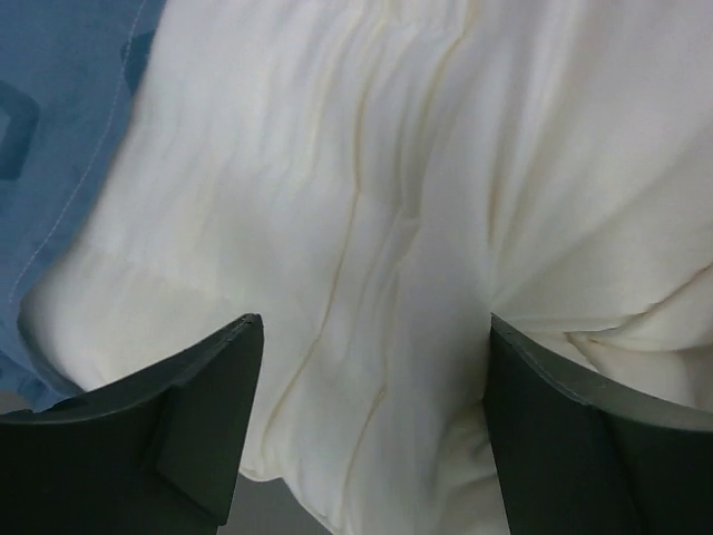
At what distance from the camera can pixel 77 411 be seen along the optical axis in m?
0.067

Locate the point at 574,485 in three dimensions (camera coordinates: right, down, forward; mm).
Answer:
(37, 37, 74)

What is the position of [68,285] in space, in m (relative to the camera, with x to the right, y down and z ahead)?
(-0.154, 0.008, 0.228)

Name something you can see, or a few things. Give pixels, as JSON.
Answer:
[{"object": "creased pillow", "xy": [391, 168]}]

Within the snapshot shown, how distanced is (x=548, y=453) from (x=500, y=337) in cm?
3.7

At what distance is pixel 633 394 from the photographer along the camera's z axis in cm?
7.9

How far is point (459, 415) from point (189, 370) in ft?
0.240

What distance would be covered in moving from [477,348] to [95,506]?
9.3 cm

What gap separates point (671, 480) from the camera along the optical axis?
5.3 cm

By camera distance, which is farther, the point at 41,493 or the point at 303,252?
the point at 303,252

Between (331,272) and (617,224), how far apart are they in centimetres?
8.4

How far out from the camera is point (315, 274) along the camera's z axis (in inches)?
5.82

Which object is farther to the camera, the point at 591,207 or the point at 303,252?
the point at 303,252

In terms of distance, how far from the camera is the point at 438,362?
0.399 ft

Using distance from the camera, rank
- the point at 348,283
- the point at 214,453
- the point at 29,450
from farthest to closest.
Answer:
the point at 348,283
the point at 214,453
the point at 29,450

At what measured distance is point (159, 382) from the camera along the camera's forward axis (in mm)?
86

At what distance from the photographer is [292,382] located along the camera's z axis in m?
0.154

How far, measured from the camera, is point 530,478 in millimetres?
94
